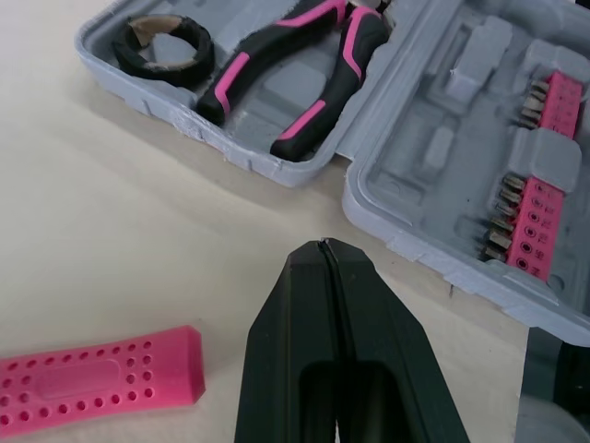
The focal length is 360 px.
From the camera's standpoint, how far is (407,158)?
15.9cm

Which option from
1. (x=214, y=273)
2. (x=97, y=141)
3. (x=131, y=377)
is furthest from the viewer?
(x=97, y=141)

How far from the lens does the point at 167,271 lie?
138mm

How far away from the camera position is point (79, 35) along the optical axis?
0.493ft

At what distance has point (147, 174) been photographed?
15.6cm

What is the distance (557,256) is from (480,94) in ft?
0.288

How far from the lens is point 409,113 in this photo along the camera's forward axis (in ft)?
0.562

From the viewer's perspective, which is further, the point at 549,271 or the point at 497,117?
the point at 497,117

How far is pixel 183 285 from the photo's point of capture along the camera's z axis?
0.137 meters

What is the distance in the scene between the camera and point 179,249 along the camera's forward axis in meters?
0.142

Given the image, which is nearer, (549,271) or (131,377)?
(131,377)

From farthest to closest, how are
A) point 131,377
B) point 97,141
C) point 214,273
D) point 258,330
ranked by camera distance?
point 97,141, point 214,273, point 131,377, point 258,330

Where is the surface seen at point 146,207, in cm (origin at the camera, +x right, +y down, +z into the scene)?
(-6.1, -0.6, 14.9)

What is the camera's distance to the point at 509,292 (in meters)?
0.125

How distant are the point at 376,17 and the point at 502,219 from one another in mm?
119

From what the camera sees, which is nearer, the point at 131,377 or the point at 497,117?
the point at 131,377

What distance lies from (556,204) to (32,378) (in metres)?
0.197

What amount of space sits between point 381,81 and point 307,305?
0.137 m

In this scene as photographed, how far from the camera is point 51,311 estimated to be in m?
0.129

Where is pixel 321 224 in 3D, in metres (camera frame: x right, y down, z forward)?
(0.011, 0.002, 0.153)

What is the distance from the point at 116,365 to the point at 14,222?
0.078m

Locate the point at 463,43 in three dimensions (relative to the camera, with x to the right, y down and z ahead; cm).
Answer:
(9.0, -9.4, 19.2)

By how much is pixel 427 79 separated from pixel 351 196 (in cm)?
8.6
